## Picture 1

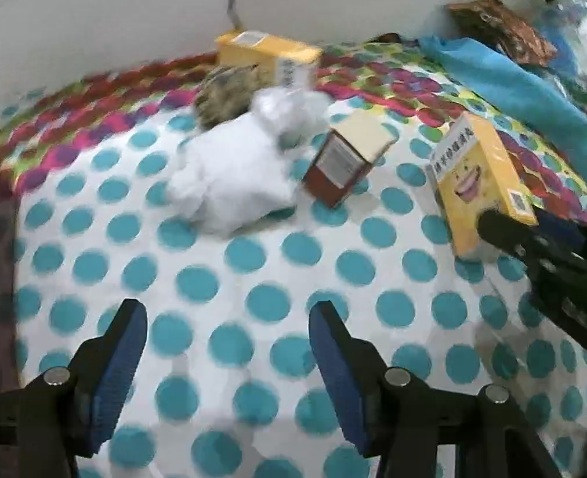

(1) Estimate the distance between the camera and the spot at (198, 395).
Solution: 16.2 cm
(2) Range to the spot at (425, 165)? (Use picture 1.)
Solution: 27.0 cm
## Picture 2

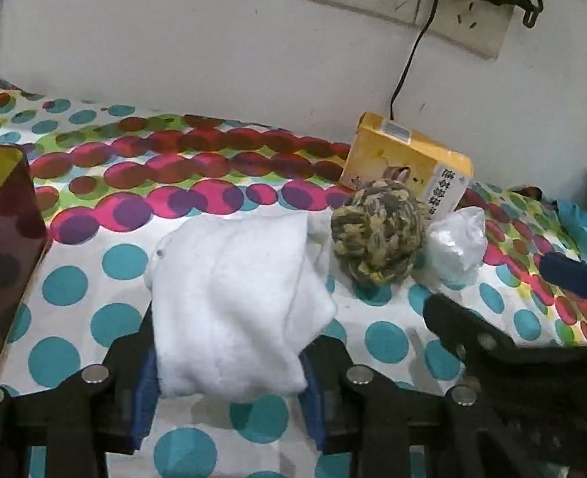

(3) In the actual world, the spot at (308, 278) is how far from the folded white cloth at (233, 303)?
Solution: 2.2 cm
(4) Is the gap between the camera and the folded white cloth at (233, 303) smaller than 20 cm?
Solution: yes
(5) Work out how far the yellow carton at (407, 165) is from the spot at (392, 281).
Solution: 8.8 cm
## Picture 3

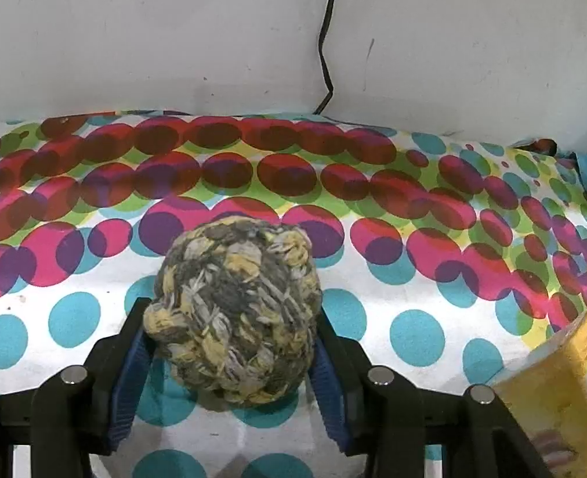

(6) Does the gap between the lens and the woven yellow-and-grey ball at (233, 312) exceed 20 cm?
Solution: no
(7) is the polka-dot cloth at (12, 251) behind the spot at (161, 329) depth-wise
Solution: yes
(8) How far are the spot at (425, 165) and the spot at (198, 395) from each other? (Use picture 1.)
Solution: 23.0 cm
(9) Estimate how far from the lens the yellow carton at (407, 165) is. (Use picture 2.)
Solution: 22.9 cm
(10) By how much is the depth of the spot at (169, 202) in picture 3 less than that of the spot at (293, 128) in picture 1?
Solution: 8.0 cm
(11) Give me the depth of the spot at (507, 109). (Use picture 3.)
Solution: 21.2 cm
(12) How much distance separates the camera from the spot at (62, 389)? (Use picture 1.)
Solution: 6.4 cm
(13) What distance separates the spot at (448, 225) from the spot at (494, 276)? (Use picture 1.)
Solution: 5.0 cm
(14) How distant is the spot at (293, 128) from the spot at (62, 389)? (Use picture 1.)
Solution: 21.2 cm
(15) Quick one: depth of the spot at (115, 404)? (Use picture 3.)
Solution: 6.8 cm
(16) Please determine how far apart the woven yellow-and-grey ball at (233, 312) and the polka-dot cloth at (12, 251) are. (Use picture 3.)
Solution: 12.3 cm
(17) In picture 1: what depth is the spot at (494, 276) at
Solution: 21.8 cm
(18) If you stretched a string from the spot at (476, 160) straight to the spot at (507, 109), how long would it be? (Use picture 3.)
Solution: 5.1 cm
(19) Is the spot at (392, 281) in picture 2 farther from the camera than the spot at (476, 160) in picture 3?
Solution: no
